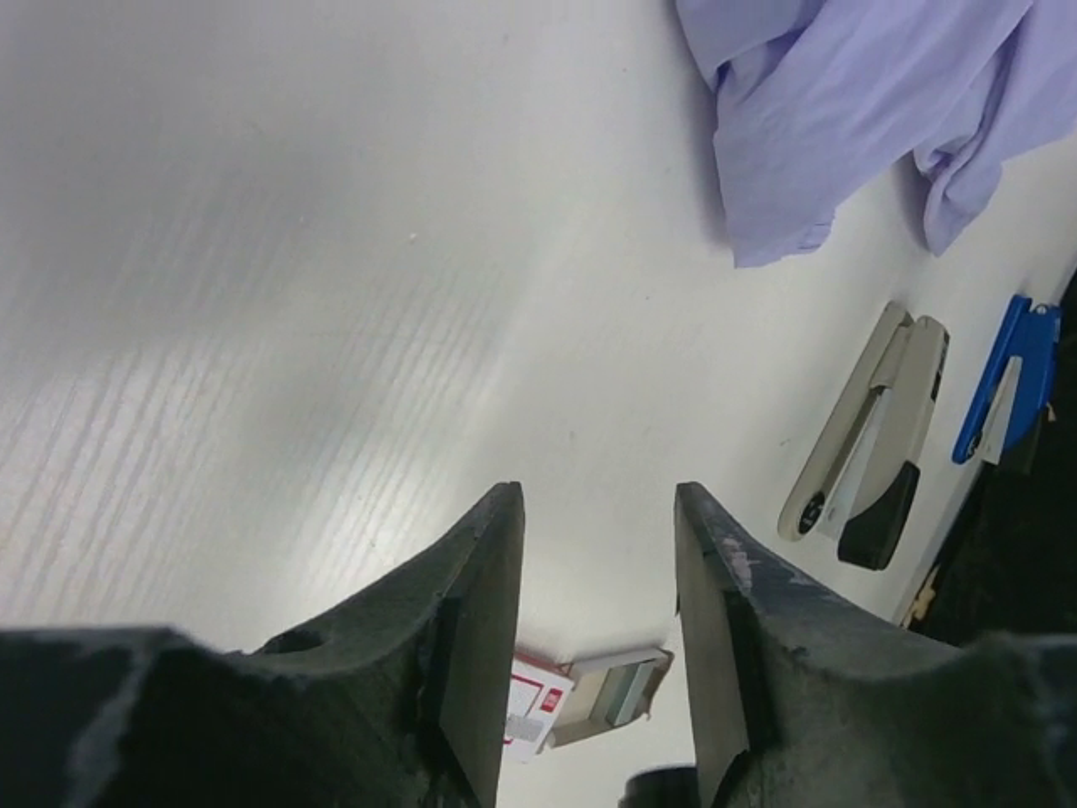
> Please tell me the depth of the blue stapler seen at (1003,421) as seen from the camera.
The blue stapler seen at (1003,421) sits about 0.606 m away.
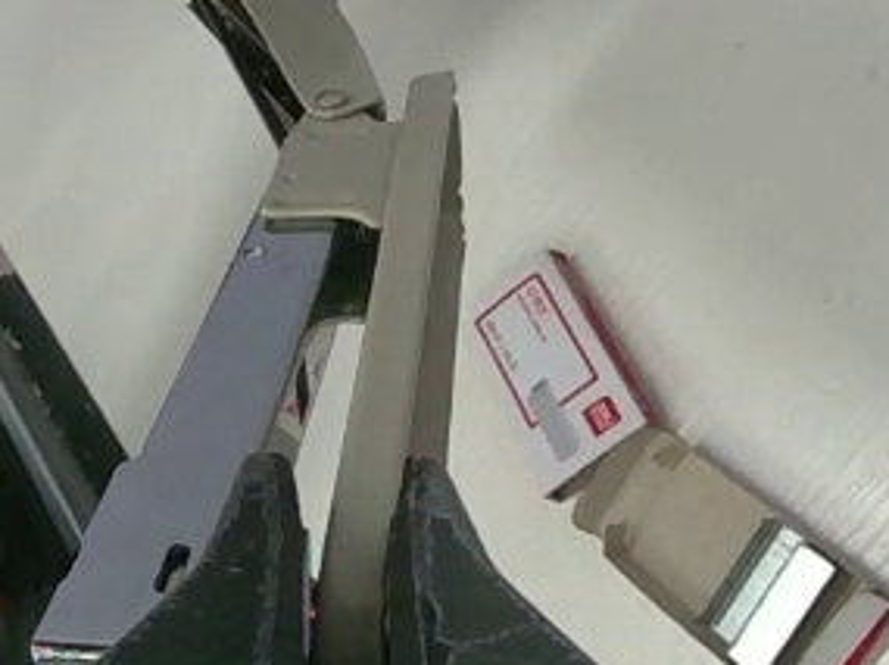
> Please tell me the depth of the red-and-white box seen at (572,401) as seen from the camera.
The red-and-white box seen at (572,401) sits about 0.399 m away.
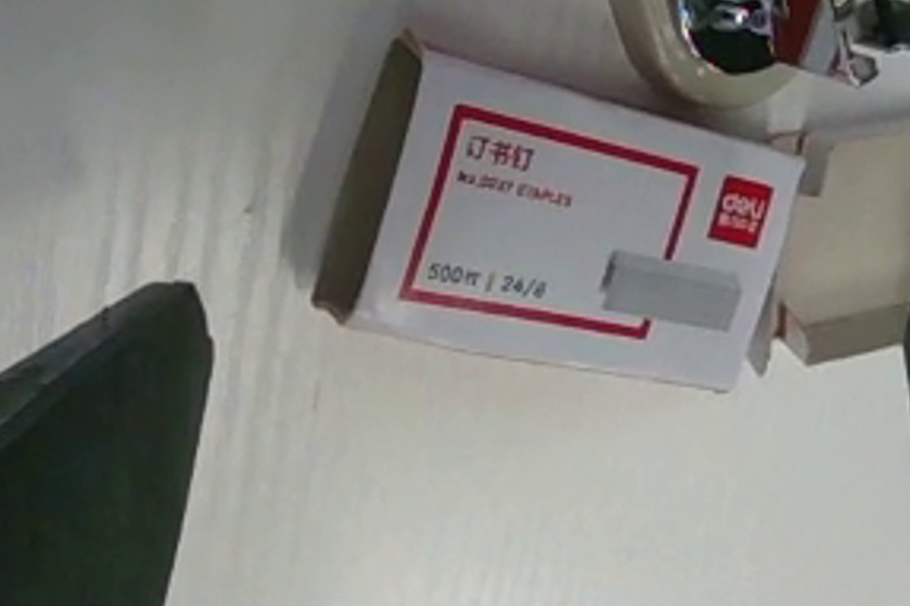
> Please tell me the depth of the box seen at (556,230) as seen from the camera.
The box seen at (556,230) sits about 0.190 m away.
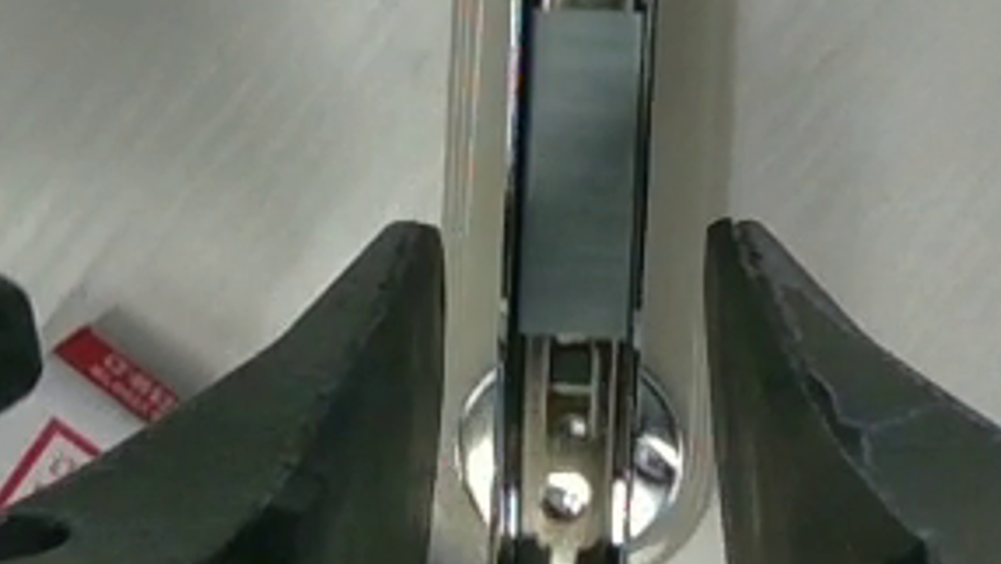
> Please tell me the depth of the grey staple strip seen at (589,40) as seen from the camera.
The grey staple strip seen at (589,40) sits about 0.159 m away.
